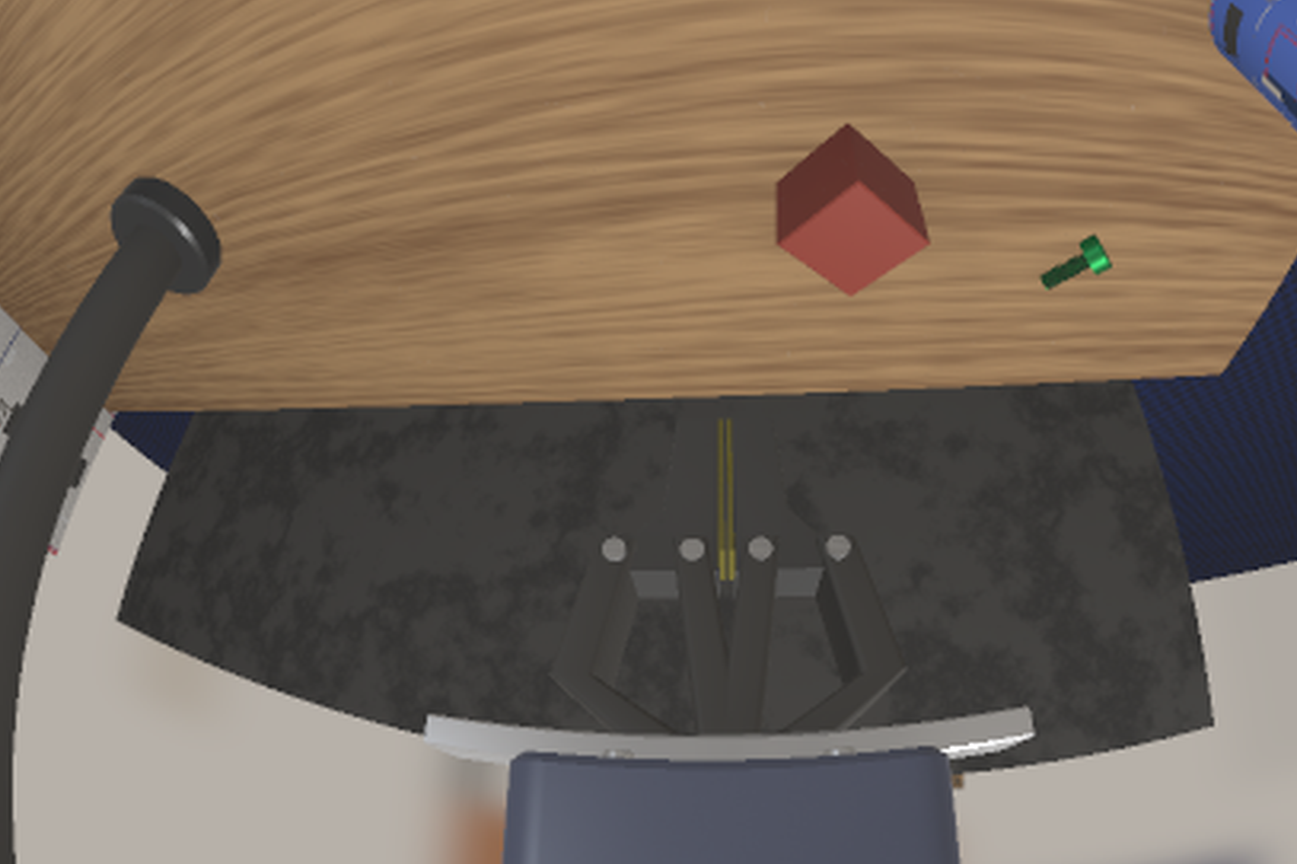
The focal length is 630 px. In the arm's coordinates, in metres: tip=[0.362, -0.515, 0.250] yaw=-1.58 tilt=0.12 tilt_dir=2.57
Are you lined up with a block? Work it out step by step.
Block: at (849, 212)
Where the gripper would land: (745, 105)
Gap right in the picture ~ 0.040 m
Gap up in the picture ~ -0.019 m
Picture right, in the arm's axes = (cos(yaw), sin(yaw)) = (cos(-1.58), sin(-1.58)) = (-0.009, -1.000)
Picture up, in the arm's axes = (-sin(yaw), cos(yaw)) = (1.000, -0.009)
Move = gap right * picture right + gap up * picture up = 0.040 * (-0.009, -1.000) + (-0.019) * (1.000, -0.009) = (-0.019, -0.040) m
New position = tip + move = (0.362, -0.515) + (-0.019, -0.040) = (0.343, -0.555) m
Distance to move = sqrt((-0.019)**2 + (-0.040)**2) = 0.044 m
Lined up (within 0.02 m)? 0.044 >= 0.02, so no
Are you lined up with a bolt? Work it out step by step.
Bolt: at (1078, 263)
Where the gripper would land: (745, 105)
Gap right in the picture ~ 0.169 m
Gap up in the picture ~ -0.062 m
Picture right, in the arm's axes = (cos(yaw), sin(yaw)) = (cos(-1.58), sin(-1.58)) = (-0.009, -1.000)
Picture up, in the arm's axes = (-sin(yaw), cos(yaw)) = (1.000, -0.009)
Move = gap right * picture right + gap up * picture up = 0.169 * (-0.009, -1.000) + (-0.062) * (1.000, -0.009) = (-0.064, -0.168) m
New position = tip + move = (0.362, -0.515) + (-0.064, -0.168) = (0.298, -0.683) m
Distance to move = sqrt((-0.064)**2 + (-0.168)**2) = 0.180 m
Lined up (within 0.02 m)? 0.180 >= 0.02, so no
